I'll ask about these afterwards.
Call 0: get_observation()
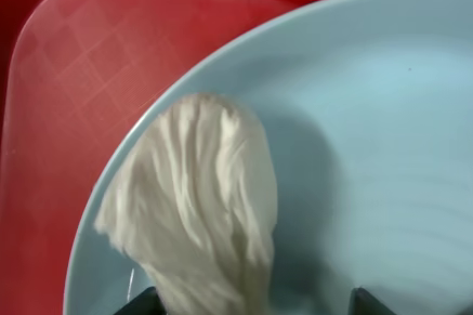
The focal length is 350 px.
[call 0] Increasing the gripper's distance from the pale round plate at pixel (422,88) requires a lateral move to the left.
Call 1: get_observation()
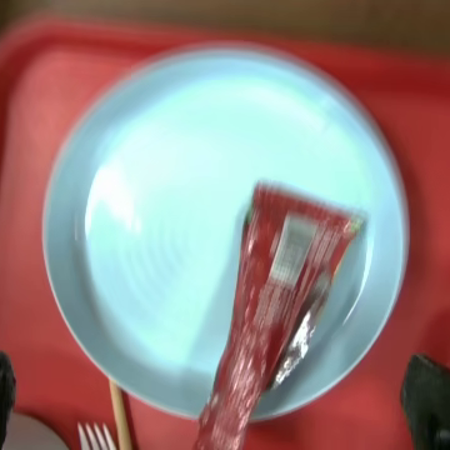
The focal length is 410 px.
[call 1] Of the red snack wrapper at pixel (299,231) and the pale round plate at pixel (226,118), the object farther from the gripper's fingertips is the pale round plate.
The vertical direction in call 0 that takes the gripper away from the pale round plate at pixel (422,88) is down.
